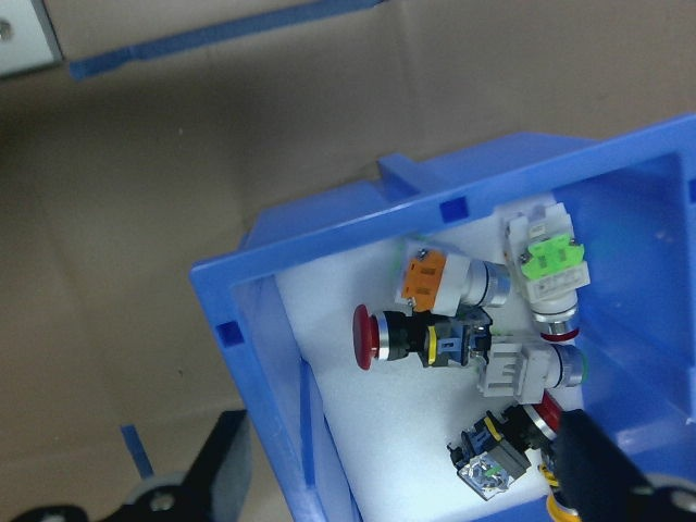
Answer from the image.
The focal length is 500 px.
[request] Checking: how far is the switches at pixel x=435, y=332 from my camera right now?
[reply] 0.253 m.
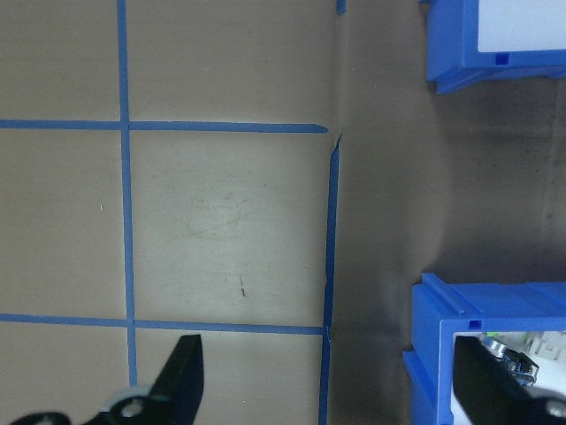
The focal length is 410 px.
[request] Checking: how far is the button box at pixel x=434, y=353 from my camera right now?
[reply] 0.388 m.
